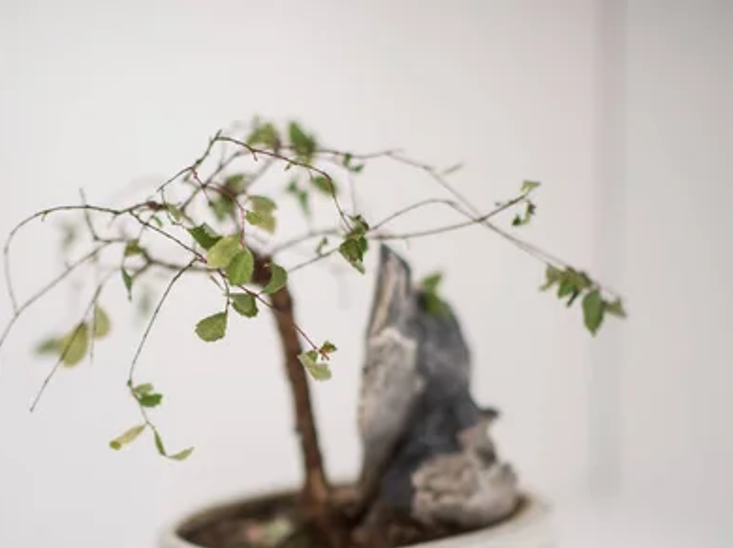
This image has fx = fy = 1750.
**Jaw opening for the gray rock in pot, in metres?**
0.057 m

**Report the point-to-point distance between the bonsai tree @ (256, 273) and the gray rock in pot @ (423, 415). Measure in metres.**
0.098 m

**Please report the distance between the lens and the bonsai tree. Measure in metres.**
0.723 m

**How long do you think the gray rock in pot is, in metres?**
0.123 m

